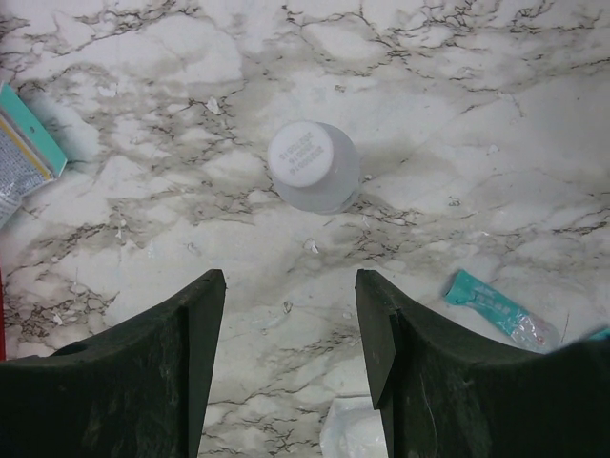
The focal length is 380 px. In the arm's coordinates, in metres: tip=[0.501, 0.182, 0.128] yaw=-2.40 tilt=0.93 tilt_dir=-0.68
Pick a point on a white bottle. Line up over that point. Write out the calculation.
White bottle: at (315, 159)
Going straight down, the gripper lands at: (324, 262)
Offset right in the image ≈ 0.009 m, ignoring height (the point only appears left of the landing spot because of the viewpoint)
Offset up in the image ≈ 0.049 m
Image right, in the arm's axes = (cos(yaw), sin(yaw)) = (cos(-2.40), sin(-2.40)) = (-0.737, -0.675)
Image up, in the arm's axes = (-sin(yaw), cos(yaw)) = (0.675, -0.737)
Move = offset right × image right + offset up × image up = 0.009 × (-0.737, -0.675) + 0.049 × (0.675, -0.737) = (0.026, -0.042) m
New position = tip + move = (0.501, 0.182) + (0.026, -0.042) = (0.527, 0.140) m
Length of the move = √(0.026² + (-0.042)²) = 0.049 m
Lined up before the move (within 0.02 m)? 0.049 ≥ 0.02, so no
